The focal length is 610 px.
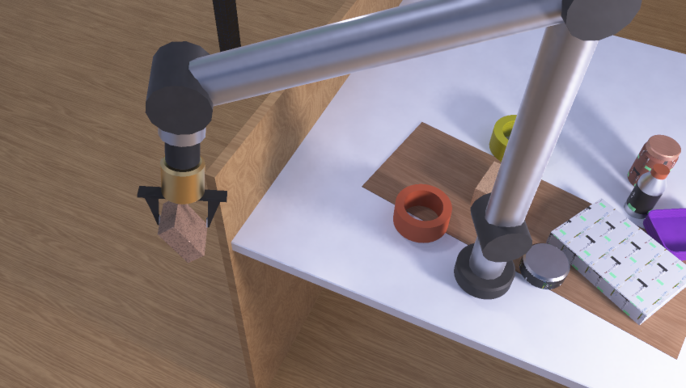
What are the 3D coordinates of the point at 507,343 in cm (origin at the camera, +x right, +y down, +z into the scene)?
(28.2, 25.5, 105.0)

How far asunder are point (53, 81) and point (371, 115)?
182.4 centimetres

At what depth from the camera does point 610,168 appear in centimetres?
132.4

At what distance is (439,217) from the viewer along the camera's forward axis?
1159 millimetres

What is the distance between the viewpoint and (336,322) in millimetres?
1932

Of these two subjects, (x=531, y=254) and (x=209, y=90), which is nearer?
(x=209, y=90)

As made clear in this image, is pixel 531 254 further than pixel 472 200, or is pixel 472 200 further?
pixel 472 200

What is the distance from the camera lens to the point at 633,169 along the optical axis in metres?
1.277

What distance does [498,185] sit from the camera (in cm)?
93.0

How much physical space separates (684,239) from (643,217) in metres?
0.083

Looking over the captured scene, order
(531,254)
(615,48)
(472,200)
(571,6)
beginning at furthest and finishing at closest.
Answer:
(615,48)
(472,200)
(531,254)
(571,6)

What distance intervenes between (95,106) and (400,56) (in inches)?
84.44

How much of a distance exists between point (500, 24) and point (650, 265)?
2.175 ft

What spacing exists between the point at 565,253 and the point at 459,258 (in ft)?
0.687

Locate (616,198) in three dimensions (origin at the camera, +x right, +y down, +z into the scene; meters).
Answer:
(0.566, 0.009, 1.270)

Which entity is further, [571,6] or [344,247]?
[344,247]

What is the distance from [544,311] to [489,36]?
0.585m

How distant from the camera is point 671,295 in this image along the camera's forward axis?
1.079 m

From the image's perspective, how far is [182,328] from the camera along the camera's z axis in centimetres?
190.4

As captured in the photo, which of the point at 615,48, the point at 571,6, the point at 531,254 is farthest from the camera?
the point at 615,48

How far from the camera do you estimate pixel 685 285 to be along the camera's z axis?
113.2cm

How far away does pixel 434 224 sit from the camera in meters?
1.149

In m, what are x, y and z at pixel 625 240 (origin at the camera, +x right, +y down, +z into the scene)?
(0.532, 0.088, 1.155)
